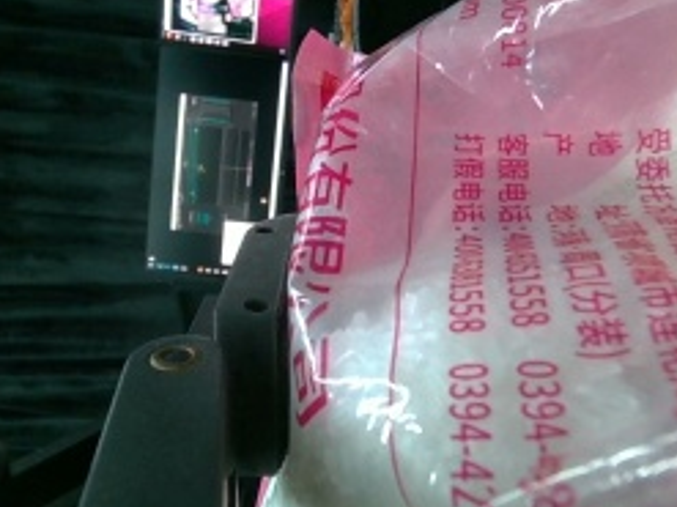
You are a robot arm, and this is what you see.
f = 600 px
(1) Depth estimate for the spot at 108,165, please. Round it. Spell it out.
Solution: two hundred ten centimetres
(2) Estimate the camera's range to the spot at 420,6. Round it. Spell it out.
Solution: one hundred fourteen centimetres
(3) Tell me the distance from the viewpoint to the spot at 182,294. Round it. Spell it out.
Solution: two hundred seven centimetres
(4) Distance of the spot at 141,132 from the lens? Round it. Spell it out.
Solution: two hundred eight centimetres
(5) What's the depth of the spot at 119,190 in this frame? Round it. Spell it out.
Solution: two hundred twelve centimetres
